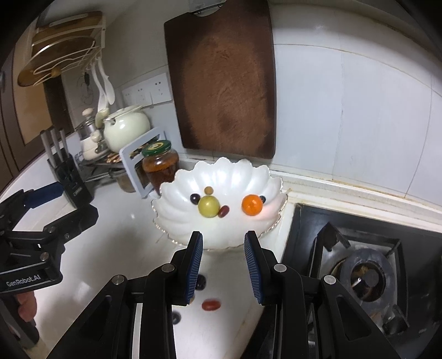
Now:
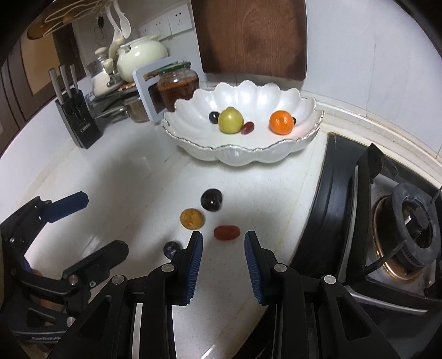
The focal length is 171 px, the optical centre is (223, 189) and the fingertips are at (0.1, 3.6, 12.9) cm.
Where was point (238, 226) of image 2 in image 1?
[219, 301]
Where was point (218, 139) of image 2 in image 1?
[199, 223]
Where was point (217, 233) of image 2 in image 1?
[204, 306]
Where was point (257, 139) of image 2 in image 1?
[231, 222]
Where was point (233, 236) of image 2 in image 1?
[216, 307]
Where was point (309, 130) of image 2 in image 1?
[275, 214]
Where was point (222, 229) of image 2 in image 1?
[207, 304]
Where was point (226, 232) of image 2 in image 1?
[210, 306]
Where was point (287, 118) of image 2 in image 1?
[256, 202]
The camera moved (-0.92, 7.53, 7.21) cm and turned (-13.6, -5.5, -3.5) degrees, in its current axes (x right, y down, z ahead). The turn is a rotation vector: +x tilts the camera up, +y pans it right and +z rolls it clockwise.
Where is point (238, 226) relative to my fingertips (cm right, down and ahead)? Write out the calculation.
Same point in image 1: (219, 301)
Lens distortion: too large to triangulate
Depth: about 19.9 cm
Right of the camera = (x - centre x) * depth / focal length = (238 - 223) * 19.9 / 171 = 1.7 cm
Down from the camera = (y - centre y) * depth / focal length = (226 - 189) * 19.9 / 171 = 4.3 cm
Offset = (right, down, depth) - fingertips = (1.7, 4.3, 19.9) - (0.1, 3.6, 12.9) = (1.6, 0.7, 7.0) cm
Between the fingers? no
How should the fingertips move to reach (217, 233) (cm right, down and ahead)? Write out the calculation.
Same point in image 1: (204, 306)
Lens distortion: too large to triangulate
Depth: about 18.6 cm
Right of the camera = (x - centre x) * depth / focal length = (217 - 223) * 18.6 / 171 = -0.7 cm
Down from the camera = (y - centre y) * depth / focal length = (233 - 189) * 18.6 / 171 = 4.8 cm
Offset = (right, down, depth) - fingertips = (-0.7, 4.8, 18.6) - (0.1, 3.6, 12.9) = (-0.8, 1.2, 5.7) cm
Between the fingers? no
